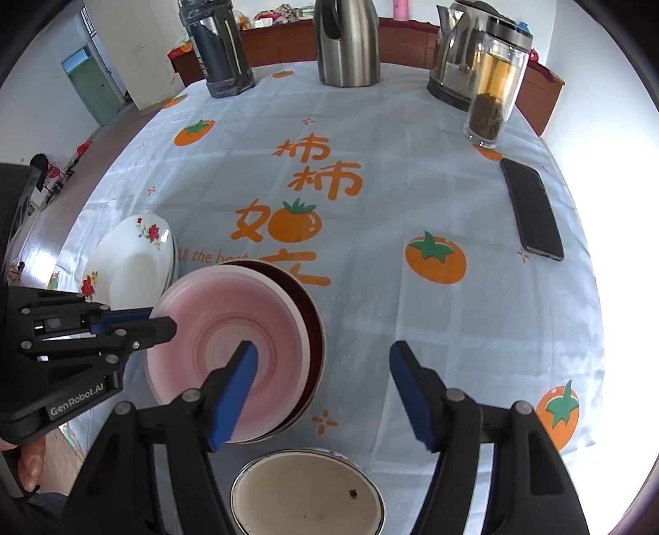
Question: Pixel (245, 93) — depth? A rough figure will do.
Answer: Around 43 cm.

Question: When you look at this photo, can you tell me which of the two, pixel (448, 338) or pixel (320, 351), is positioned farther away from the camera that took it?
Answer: Pixel (448, 338).

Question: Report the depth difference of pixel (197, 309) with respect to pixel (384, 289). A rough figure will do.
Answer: Around -4 cm.

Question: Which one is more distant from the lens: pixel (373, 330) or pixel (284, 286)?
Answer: Pixel (373, 330).

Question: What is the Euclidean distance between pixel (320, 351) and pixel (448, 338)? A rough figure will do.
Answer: Around 12 cm.

